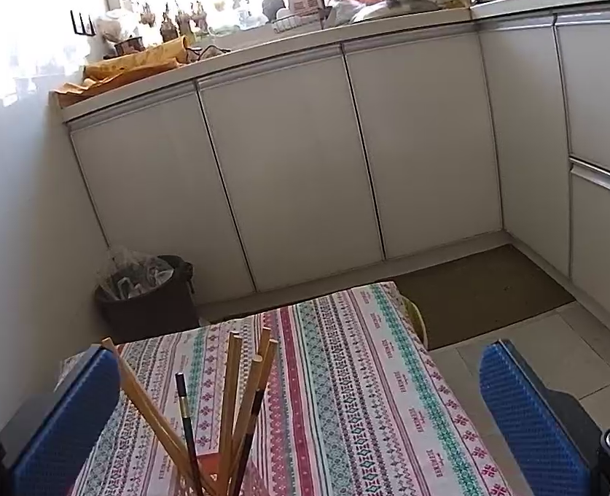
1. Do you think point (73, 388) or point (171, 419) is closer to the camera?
point (73, 388)
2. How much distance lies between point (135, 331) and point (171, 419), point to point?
58.4 centimeters
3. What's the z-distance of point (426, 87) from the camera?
119.0 centimeters
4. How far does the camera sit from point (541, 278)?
121.8 centimeters
